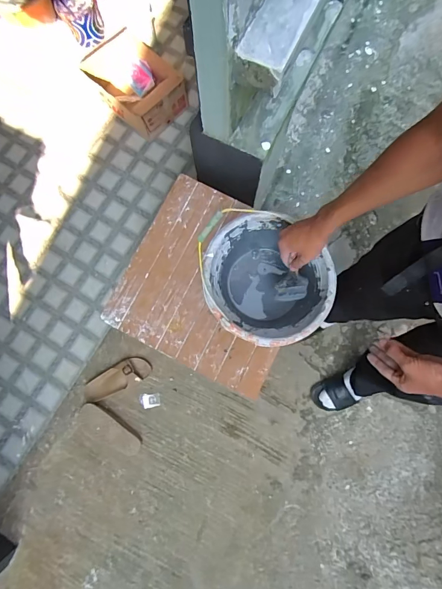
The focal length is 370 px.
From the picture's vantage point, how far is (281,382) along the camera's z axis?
1398 millimetres

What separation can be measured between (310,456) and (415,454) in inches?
14.60

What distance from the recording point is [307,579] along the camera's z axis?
1.331 m

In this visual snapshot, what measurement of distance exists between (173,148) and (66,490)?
4.422ft

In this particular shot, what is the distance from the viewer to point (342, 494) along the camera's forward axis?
1.349 m

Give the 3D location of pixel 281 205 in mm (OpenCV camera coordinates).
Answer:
(241, -362, 1423)

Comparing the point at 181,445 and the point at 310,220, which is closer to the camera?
the point at 310,220

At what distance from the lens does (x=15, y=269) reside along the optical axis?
1.441m

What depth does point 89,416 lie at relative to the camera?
133.4 centimetres

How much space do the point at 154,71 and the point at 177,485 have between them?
158.4 centimetres

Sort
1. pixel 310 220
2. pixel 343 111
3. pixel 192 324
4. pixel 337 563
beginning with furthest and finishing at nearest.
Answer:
pixel 343 111 → pixel 337 563 → pixel 192 324 → pixel 310 220

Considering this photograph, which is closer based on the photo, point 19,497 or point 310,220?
point 310,220

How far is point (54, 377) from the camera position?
1.398 metres

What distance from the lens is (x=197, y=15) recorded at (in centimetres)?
56.6

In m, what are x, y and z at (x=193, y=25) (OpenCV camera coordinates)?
(-0.046, -0.462, 0.584)

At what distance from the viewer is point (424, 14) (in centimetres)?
159.8

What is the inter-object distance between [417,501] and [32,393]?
4.615 ft

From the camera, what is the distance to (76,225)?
1444 mm

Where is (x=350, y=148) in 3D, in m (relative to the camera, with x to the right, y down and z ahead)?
(0.543, -0.621, 1.474)

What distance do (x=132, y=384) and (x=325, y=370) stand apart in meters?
0.713

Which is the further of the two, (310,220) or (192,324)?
(192,324)

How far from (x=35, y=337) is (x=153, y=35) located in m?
1.351

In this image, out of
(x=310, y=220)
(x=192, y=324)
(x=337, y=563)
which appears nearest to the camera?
(x=310, y=220)
